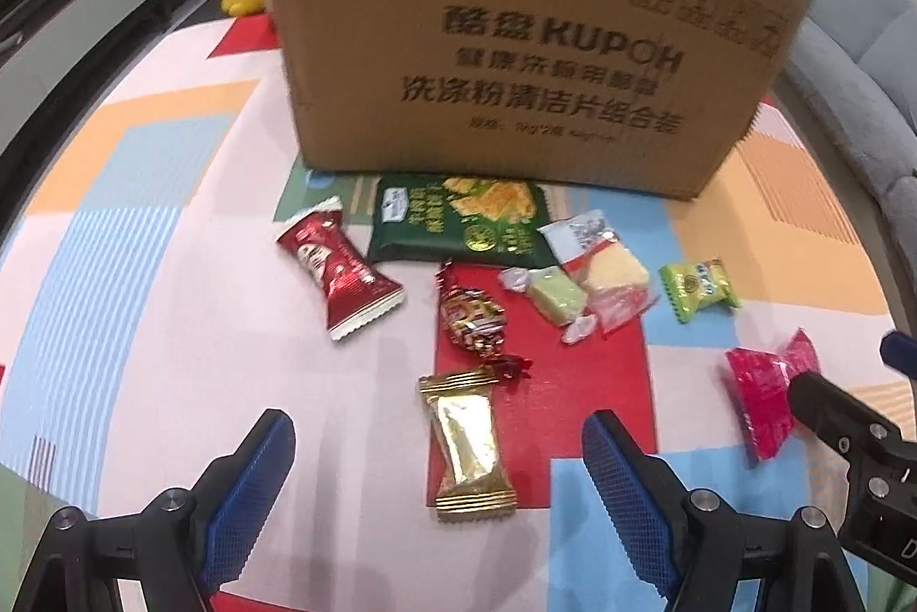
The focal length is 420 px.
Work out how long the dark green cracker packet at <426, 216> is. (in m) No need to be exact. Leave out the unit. 0.08
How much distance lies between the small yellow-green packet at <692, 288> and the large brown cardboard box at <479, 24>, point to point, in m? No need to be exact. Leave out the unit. 0.15
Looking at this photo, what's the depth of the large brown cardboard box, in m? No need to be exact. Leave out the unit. 0.13
